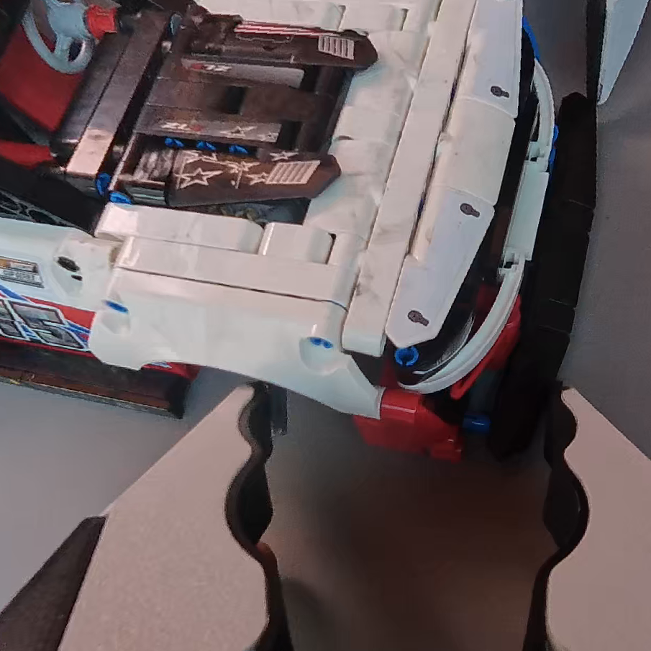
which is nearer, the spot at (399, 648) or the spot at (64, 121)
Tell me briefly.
Pretty sure it's the spot at (399, 648).
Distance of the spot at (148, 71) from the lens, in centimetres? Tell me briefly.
It's roughly 16.1 centimeters from the lens.
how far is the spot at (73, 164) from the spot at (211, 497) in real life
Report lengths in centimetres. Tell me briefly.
Roughly 9.0 centimeters in a straight line.
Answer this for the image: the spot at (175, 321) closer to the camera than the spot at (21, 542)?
Yes.
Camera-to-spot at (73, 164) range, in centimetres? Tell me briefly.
15.0 centimeters, roughly.
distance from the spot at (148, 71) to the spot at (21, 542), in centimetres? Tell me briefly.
Roughly 12.7 centimeters in a straight line.
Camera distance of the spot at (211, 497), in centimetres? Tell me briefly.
I'd estimate 9.5 centimeters.
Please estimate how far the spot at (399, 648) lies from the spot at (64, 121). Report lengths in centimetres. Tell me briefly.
Somewhere around 14.9 centimeters.
